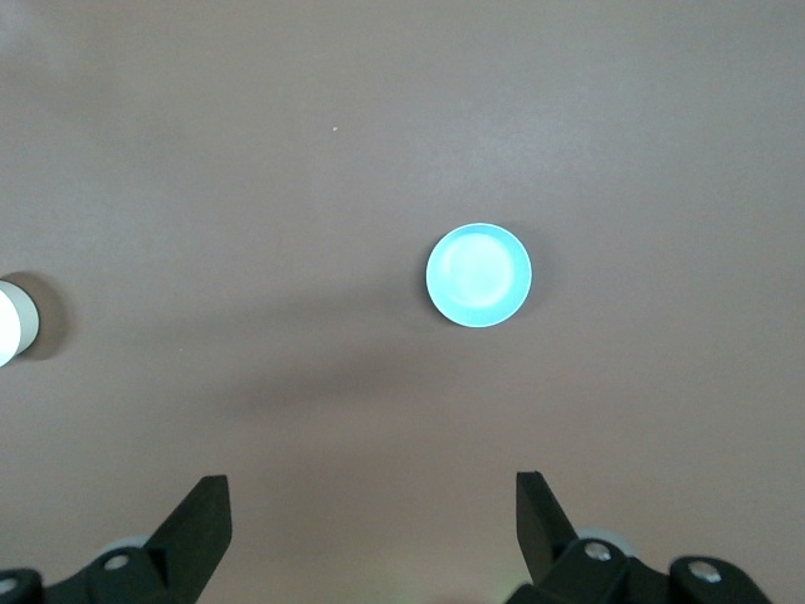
On which side, left or right, of the fingers is the blue bowl seen at [479, 264]?
Answer:
right
With 70cm more along my pointing direction, would I still be short of the blue bowl seen at [479, 264]? (yes/no)
Answer:
no
